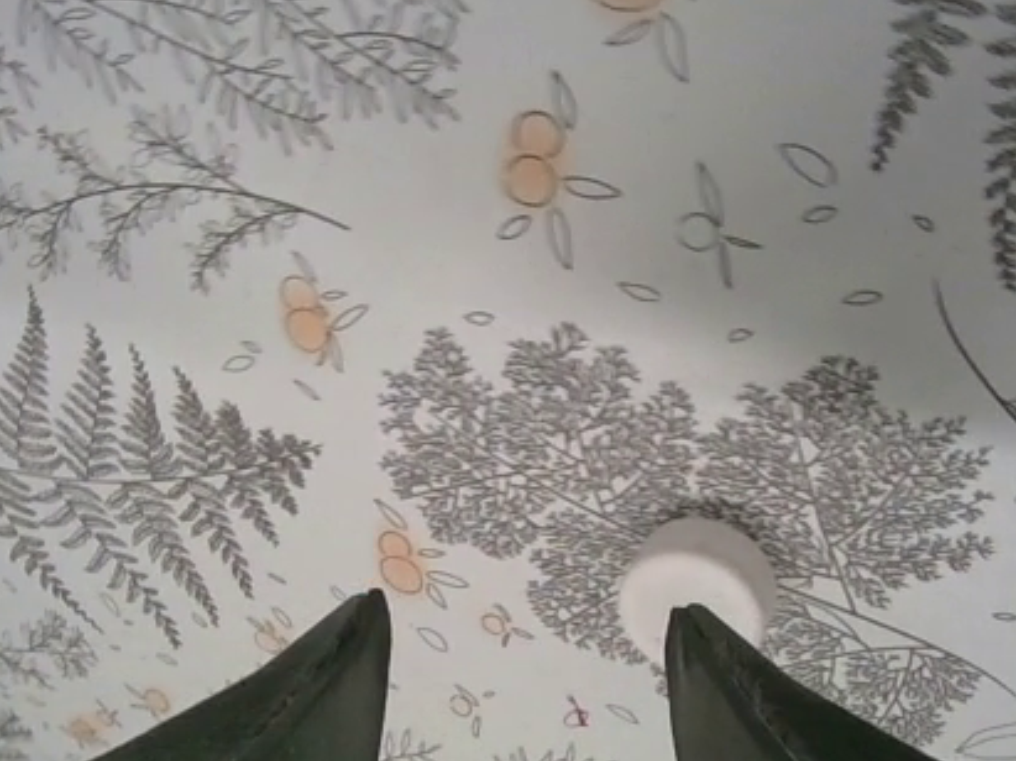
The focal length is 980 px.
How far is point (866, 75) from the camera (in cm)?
14.6
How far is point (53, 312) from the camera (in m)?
0.233
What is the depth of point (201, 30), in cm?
18.5
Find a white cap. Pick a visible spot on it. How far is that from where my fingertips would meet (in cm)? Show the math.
Where the fingertips would meet: at (524, 620), depth: about 14.9 cm
White cap: at (698, 579), depth: about 18.3 cm
Forward = object depth - fingertip depth = 18.3 - 14.9 = 3.4 cm
Right of the fingertips: about 3.2 cm
Down from the fingertips: about -0.3 cm
Distance = sqrt(forward^2 + right^2 + down^2) = sqrt(3.4^2 + 3.2^2 + (-0.3)^2) = 4.7 cm
